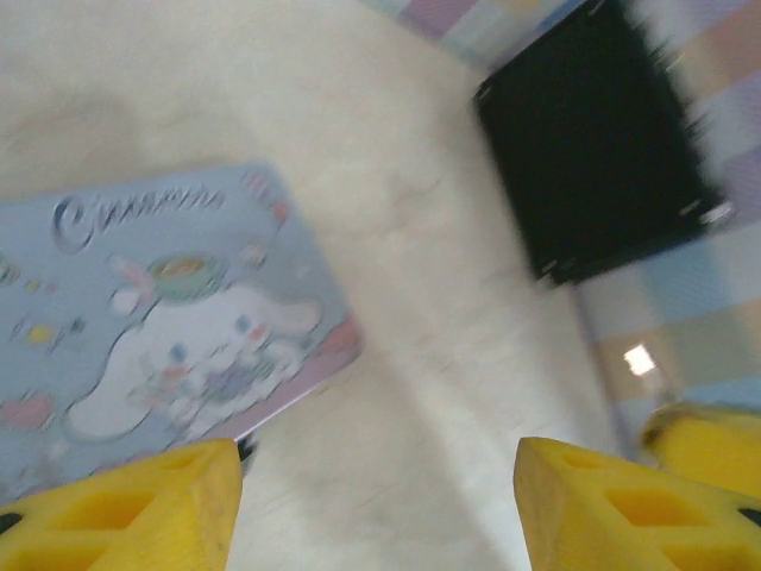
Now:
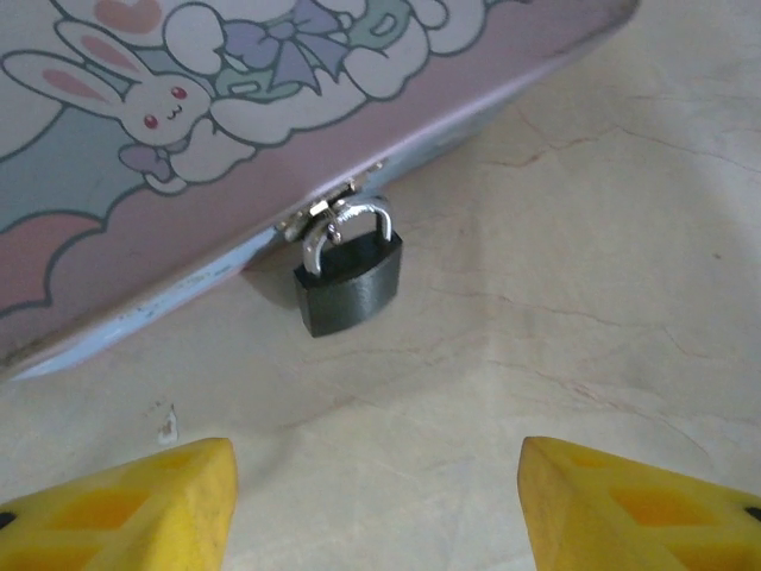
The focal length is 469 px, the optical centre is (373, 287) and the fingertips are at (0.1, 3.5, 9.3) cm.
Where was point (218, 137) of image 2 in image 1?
[204, 418]
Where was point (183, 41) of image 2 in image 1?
[191, 383]
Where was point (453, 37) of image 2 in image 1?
[292, 370]
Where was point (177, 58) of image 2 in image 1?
[189, 391]
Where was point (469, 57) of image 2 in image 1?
[298, 377]
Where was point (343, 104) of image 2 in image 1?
[250, 401]
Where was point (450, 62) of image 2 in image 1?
[291, 380]
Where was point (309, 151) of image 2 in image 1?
[238, 421]
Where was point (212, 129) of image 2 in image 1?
[202, 416]
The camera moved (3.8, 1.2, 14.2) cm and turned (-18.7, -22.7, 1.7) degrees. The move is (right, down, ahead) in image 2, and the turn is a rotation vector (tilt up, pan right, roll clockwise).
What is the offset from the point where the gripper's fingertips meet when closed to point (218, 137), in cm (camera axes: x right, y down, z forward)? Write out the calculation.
In image 1: (204, 418)
Lens distortion: small
Corrected for the turn = (204, 418) rotated by (18.7, 22.7, -1.7) degrees = (402, 259)
Parallax in x = 402 - 218 = 184 px
Pixels from centre = 402 - 373 = 29 px
Depth = (focal length * move right - pixels from centre * move ahead) / parallax = (469 * 3.8 - 29 * 14.2) / 184 = (1782.2 - 411.8) / 184 = 1370.4 / 184 = 7.4 cm
Right of the camera = (x - centre x) * depth / focal length = (218 - 373) * 7.4 / 469 = -2.4 cm
Down from the camera = (y - centre y) * depth / focal length = (137 - 287) * 7.4 / 469 = -2.4 cm
From the fingertips = (right, down, depth) - fingertips = (-2.4, -2.4, 7.4) - (0.1, 3.5, 9.3) = (-2.5, -5.9, -1.9) cm
Is that point where the fingertips would close? no
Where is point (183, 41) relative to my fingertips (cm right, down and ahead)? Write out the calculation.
In image 1: (191, 383)
Lens distortion: small
Corrected for the turn = (191, 383) rotated by (18.7, 22.7, -1.7) degrees = (388, 227)
Parallax in x = 388 - 183 = 205 px
Pixels from centre = 388 - 373 = 15 px
Depth = (focal length * move right - pixels from centre * move ahead) / parallax = (469 * 3.8 - 15 * 14.2) / 205 = (1782.2 - 213) / 205 = 1569.2 / 205 = 7.7 cm
Right of the camera = (x - centre x) * depth / focal length = (183 - 373) * 7.7 / 469 = -3.1 cm
Down from the camera = (y - centre y) * depth / focal length = (41 - 287) * 7.7 / 469 = -4.0 cm
From the fingertips = (right, down, depth) - fingertips = (-3.1, -4.0, 7.7) - (0.1, 3.5, 9.3) = (-3.2, -7.5, -1.6) cm
Is that point where the fingertips would close? no
